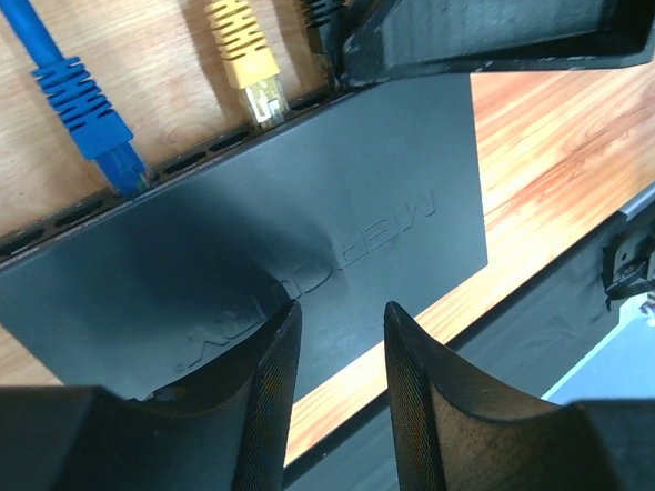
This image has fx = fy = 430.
> Given 0.1 metres, is point (430, 157) nearer the camera than that?
no
> Verify: point (94, 16) has smaller depth from the camera than point (332, 329).
yes
> What depth does the camera see point (71, 337) at?
roughly 0.116 metres
> Does point (586, 277) lie farther from the camera than point (175, 99)?
yes
